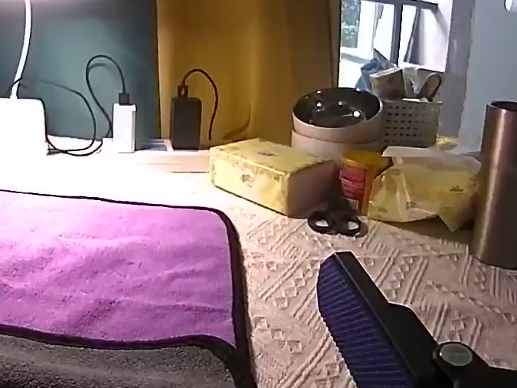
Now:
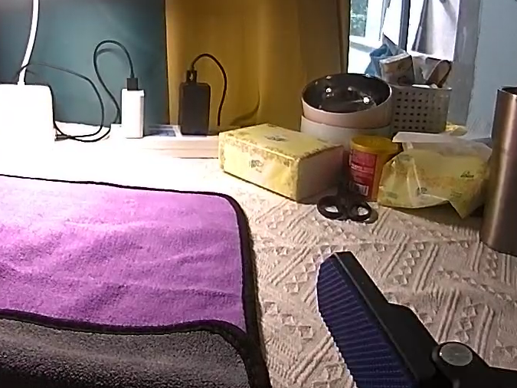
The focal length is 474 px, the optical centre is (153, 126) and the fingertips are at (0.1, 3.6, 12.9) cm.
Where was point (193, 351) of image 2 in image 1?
[183, 366]
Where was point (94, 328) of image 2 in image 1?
[86, 343]
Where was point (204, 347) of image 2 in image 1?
[194, 362]
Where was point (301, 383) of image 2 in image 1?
out of view
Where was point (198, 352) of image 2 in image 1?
[188, 367]
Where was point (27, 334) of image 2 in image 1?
[20, 349]
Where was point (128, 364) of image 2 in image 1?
[119, 379]
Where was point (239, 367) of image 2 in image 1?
[228, 382]
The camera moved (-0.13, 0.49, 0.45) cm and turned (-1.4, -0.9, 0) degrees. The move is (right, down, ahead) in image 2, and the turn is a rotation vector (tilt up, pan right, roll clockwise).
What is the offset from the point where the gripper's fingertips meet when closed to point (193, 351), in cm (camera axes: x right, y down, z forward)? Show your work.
In image 1: (183, 366)
Lens distortion: too large to triangulate
Depth ≈ 24.2 cm
Right of the camera ≈ 2.2 cm
Down from the camera ≈ 12.6 cm
Offset = (right, down, depth) - fingertips = (2.2, 12.6, 24.2) - (0.1, 3.6, 12.9) = (2.1, 9.0, 11.3) cm
Between the fingers? no
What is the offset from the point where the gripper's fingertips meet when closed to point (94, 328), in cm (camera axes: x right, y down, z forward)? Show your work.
In image 1: (86, 343)
Lens distortion: too large to triangulate
Depth ≈ 26.7 cm
Right of the camera ≈ -3.6 cm
Down from the camera ≈ 12.3 cm
Offset = (right, down, depth) - fingertips = (-3.6, 12.3, 26.7) - (0.1, 3.6, 12.9) = (-3.7, 8.7, 13.8) cm
Between the fingers? no
